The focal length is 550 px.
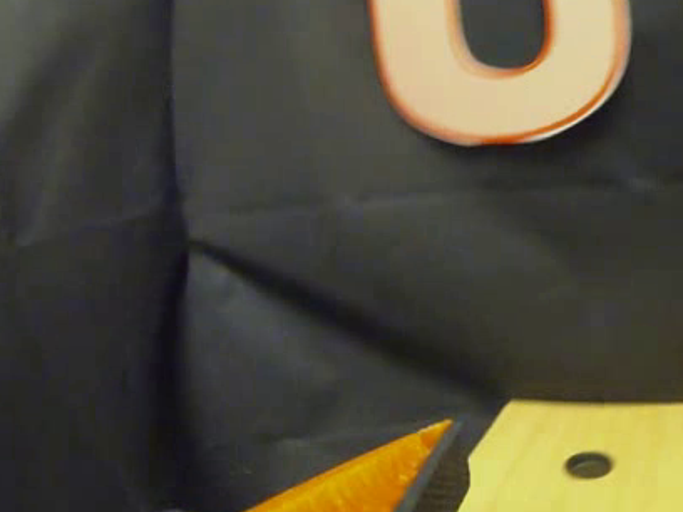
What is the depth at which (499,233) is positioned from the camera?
56.1cm

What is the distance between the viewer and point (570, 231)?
0.515 meters

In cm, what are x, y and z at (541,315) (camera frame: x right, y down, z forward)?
(22.8, 8.1, 58.6)

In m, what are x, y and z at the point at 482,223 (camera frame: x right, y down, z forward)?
(0.153, -0.040, 0.566)

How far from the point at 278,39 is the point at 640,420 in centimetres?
69.0

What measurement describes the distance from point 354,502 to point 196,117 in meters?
0.741

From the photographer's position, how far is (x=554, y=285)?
55.6cm

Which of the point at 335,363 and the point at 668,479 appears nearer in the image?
the point at 668,479

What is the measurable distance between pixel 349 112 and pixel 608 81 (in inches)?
11.63

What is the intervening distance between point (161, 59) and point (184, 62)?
4.8 cm

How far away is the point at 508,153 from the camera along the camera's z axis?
1.686 ft

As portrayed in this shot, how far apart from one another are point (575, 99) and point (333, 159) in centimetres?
30.1

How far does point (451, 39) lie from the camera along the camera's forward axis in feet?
1.616

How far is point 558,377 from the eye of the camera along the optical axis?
0.618 metres

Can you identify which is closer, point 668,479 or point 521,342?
point 668,479

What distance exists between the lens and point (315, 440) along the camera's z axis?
0.756 meters

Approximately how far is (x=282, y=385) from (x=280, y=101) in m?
0.437

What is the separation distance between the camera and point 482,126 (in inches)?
20.24

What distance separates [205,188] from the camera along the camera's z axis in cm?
80.9

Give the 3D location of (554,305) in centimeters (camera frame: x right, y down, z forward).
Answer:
(23.8, 6.6, 57.0)

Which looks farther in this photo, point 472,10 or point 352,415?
point 352,415
